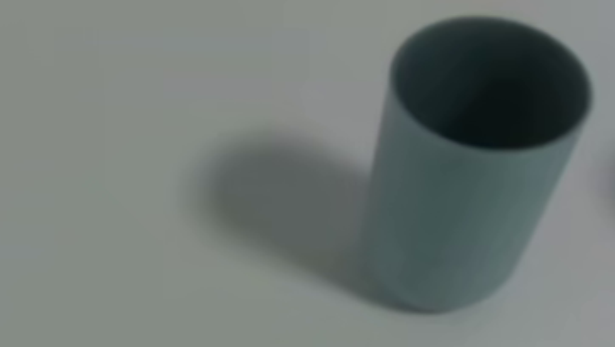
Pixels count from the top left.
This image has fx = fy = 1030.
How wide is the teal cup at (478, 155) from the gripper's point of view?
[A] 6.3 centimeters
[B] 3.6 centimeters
A
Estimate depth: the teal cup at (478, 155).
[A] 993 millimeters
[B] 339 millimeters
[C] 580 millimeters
B
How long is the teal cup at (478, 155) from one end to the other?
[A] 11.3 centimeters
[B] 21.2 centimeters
A
